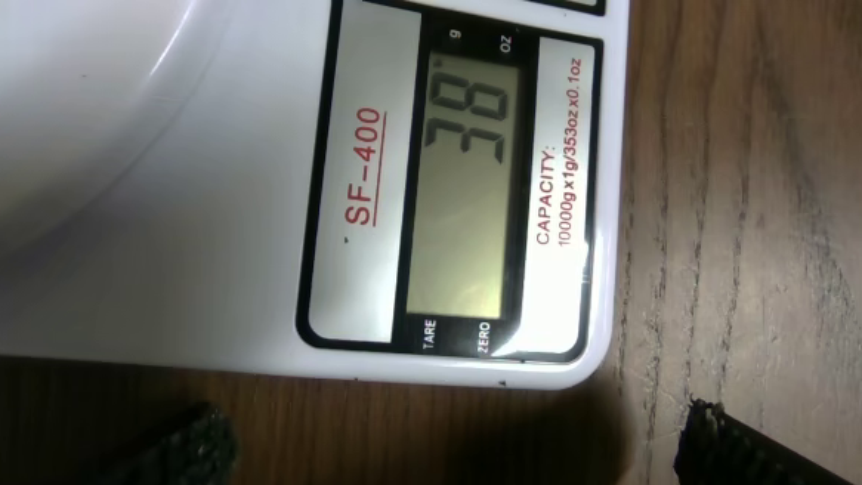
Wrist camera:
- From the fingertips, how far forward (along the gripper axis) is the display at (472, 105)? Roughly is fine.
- 31 mm
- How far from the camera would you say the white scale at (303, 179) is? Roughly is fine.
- 90 mm
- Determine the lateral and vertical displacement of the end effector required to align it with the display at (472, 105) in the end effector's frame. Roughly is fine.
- right 3 mm, then up 59 mm
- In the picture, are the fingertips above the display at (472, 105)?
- no
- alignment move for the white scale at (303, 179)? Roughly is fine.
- left 28 mm, then up 47 mm
